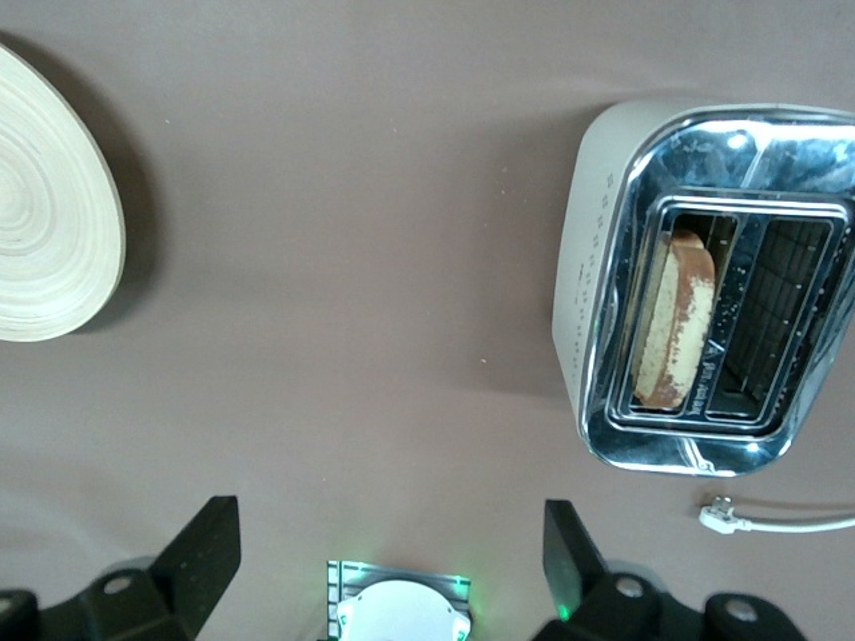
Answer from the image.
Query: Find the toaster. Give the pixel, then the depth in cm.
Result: x=731, y=452, 35.7 centimeters
